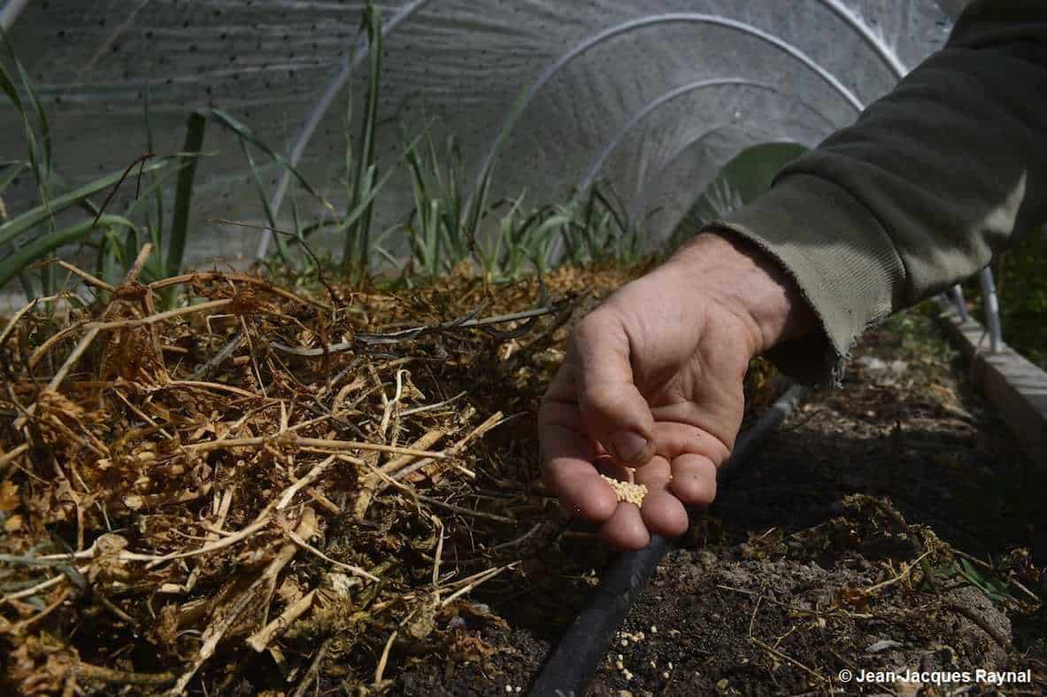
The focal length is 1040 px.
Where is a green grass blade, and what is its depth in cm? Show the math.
Position in the image: (185, 190)
Edge pixels: (171, 274), (196, 112)
Apparent size = sqrt((196 - 171)^2 + (274 - 112)^2) = 164 px
Real size: about 14.7 cm
Distance from the camera = focal length * real size / apparent size = 1040 * 14.7 / 164 = 93.2 cm
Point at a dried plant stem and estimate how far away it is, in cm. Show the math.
Position in the image: (315, 444)
Edge pixels: (185, 445), (450, 456)
Apparent size = sqrt((450 - 185)^2 + (456 - 445)^2) = 265 px
Real size: about 15.8 cm
Distance from the camera = focal length * real size / apparent size = 1040 * 15.8 / 265 = 62.0 cm
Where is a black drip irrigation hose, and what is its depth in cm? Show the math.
Position in the image: (634, 580)
Edge pixels: (539, 695), (795, 384)
Apparent size = sqrt((795 - 539)^2 + (695 - 384)^2) = 403 px
Real size: about 24.7 cm
Distance from the camera = focal length * real size / apparent size = 1040 * 24.7 / 403 = 63.7 cm
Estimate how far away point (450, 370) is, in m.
0.798
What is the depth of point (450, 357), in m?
0.787
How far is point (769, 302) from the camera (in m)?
0.774
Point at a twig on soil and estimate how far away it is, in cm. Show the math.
Position in the image: (410, 333)
Edge pixels: (278, 350), (560, 308)
Apparent size = sqrt((560 - 278)^2 + (350 - 308)^2) = 285 px
Real size: about 20.0 cm
Distance from the camera = focal length * real size / apparent size = 1040 * 20.0 / 285 = 73.0 cm
